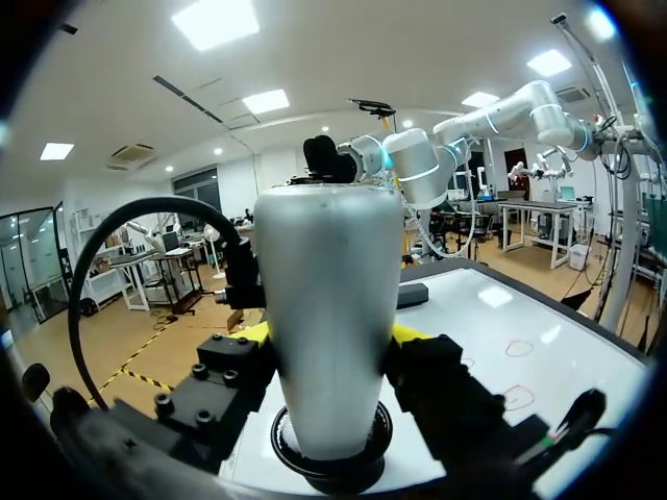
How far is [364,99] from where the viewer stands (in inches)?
119.50

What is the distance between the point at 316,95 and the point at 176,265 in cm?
317.4

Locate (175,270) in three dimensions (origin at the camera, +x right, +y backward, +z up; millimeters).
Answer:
(-2150, -2439, -366)

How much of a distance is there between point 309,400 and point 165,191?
22.556 feet

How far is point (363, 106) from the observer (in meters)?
1.315

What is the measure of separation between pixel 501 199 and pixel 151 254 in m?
6.254

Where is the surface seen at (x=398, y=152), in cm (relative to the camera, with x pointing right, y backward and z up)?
(13.5, -41.1, 18.7)

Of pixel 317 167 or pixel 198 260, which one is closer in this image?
pixel 317 167

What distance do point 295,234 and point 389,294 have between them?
4.0cm

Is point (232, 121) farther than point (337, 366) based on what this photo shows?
Yes

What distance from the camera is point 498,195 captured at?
3848 millimetres

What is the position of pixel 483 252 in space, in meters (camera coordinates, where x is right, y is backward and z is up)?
(2.359, -2.886, -0.142)

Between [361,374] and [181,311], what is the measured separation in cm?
290.7

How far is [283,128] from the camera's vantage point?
3.718 meters

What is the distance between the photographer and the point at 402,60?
1894mm

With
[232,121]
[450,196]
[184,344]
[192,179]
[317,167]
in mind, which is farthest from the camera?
[192,179]

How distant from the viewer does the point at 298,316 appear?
0.233 ft

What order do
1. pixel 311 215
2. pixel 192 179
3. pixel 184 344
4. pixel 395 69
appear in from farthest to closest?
pixel 192 179 → pixel 395 69 → pixel 184 344 → pixel 311 215

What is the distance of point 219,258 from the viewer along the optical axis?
4.277m

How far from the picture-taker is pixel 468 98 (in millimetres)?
2719

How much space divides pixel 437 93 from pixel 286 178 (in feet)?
12.295

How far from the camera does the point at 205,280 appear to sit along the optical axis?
3466 mm

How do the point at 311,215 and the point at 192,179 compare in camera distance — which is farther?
the point at 192,179
